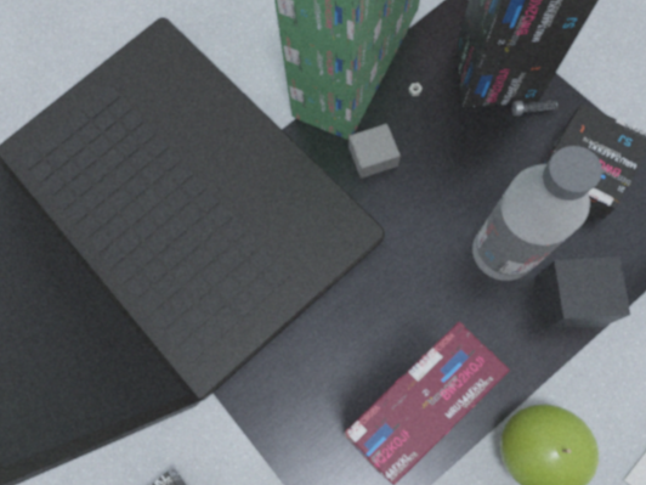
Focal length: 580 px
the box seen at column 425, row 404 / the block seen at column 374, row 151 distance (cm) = 26.3
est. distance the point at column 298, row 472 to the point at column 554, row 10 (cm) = 39.6
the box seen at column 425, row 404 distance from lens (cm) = 31.9
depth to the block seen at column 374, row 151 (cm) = 52.1
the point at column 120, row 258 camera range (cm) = 50.4
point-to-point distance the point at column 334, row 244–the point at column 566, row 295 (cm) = 18.6
